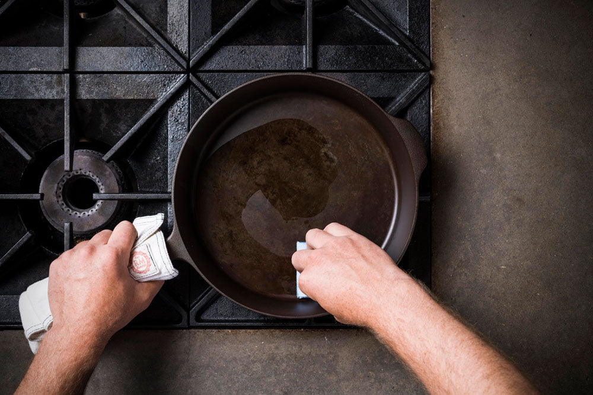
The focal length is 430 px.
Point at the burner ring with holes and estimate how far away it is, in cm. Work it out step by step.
Position in the image: (80, 192)
Opposite edges: (51, 224), (110, 162)
Size in pixels = √((110 - 51)² + (224 - 162)²) = 86 px
Physical size ≈ 11.3 cm
Distance = focal length × physical size / size in pixels = 430 × 11.3 / 86 = 56.5 cm
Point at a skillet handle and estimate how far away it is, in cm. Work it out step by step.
Position in the image: (412, 145)
Opposite edges: (400, 118), (419, 180)
Size in pixels = √((419 - 400)² + (180 - 118)²) = 65 px
Physical size ≈ 7.6 cm
Distance = focal length × physical size / size in pixels = 430 × 7.6 / 65 = 50.3 cm
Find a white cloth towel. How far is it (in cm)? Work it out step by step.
Position in the image: (138, 268)
Opposite edges: (22, 321), (164, 242)
Size in pixels = √((164 - 22)² + (321 - 242)²) = 162 px
Physical size ≈ 18.9 cm
Distance = focal length × physical size / size in pixels = 430 × 18.9 / 162 = 50.2 cm
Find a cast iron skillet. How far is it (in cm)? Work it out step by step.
Position in the image: (207, 138)
Opposite edges: (166, 241), (412, 128)
Size in pixels = √((412 - 166)² + (241 - 128)²) = 271 px
Physical size ≈ 34.3 cm
Distance = focal length × physical size / size in pixels = 430 × 34.3 / 271 = 54.4 cm
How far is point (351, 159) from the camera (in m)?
0.563
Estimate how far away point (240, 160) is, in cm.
56.6
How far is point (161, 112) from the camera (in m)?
0.551
